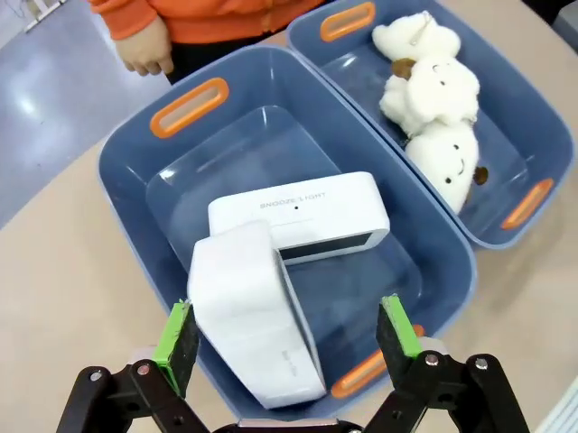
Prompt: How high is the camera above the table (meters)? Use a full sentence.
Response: The lens's height over the table is 0.308 m.

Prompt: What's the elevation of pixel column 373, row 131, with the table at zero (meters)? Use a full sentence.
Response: Relative to the table, the height of pixel column 373, row 131 is 0.096 m.

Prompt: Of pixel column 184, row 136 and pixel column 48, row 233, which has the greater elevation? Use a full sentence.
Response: Of pixel column 184, row 136 and pixel column 48, row 233, pixel column 184, row 136 is higher.

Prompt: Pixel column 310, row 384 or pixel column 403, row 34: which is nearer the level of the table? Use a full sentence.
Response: Of pixel column 310, row 384 and pixel column 403, row 34, pixel column 403, row 34 is lower.

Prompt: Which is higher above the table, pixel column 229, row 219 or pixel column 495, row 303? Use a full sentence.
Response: The one that's higher is pixel column 229, row 219.

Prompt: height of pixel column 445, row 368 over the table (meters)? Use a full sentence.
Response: Measured up from the table, pixel column 445, row 368 is at 0.205 m.

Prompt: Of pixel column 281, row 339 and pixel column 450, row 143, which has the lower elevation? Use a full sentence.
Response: The one that's lower is pixel column 450, row 143.

